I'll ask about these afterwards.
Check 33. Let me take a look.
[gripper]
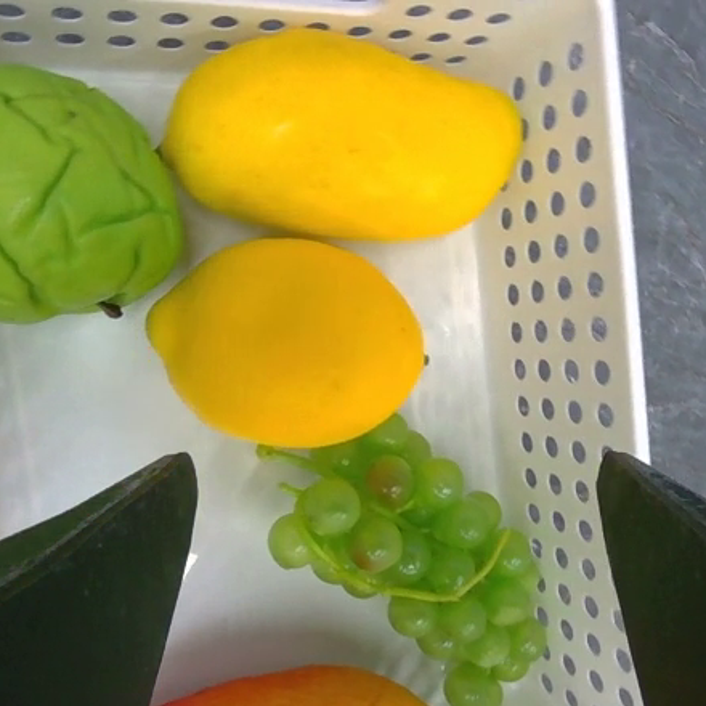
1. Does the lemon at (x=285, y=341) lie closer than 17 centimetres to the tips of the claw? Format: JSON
{"result": true}
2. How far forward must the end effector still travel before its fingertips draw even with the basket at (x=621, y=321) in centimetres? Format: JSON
{"result_cm": 7.8}
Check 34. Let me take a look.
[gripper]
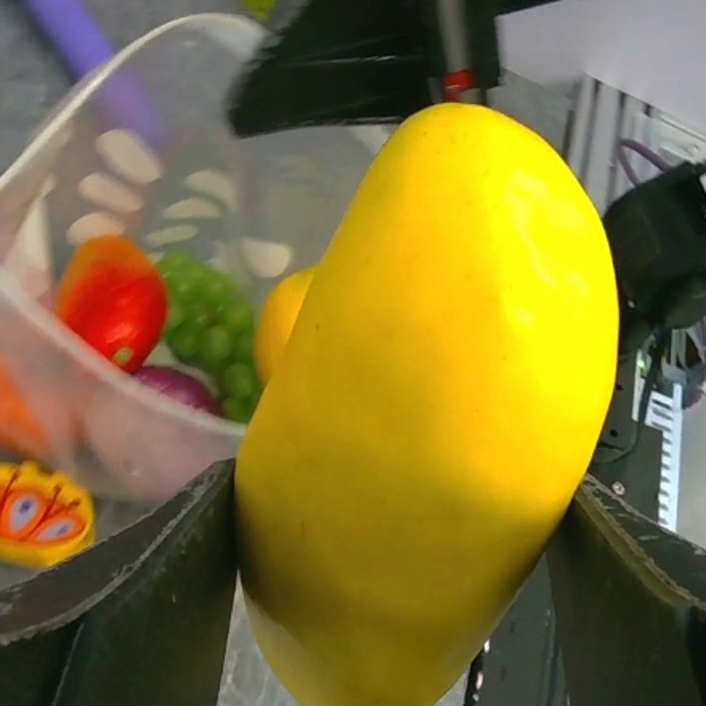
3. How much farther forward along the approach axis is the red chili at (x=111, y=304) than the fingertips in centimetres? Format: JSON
{"result_cm": 14.5}
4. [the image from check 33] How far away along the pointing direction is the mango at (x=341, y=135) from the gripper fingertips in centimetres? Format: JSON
{"result_cm": 11.2}
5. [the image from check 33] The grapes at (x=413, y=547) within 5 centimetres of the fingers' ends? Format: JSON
{"result": false}
